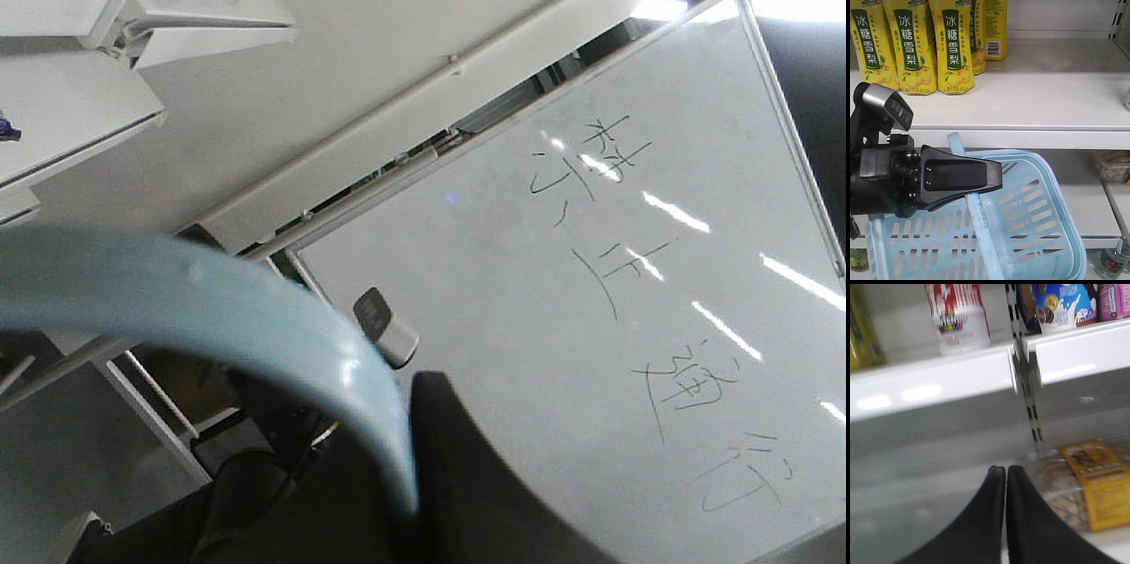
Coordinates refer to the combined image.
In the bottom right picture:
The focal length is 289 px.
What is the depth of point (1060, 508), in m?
0.419
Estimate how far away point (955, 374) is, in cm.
23.7
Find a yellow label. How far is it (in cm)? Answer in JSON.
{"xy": [1102, 486], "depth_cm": 40.8}
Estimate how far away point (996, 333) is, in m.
0.566
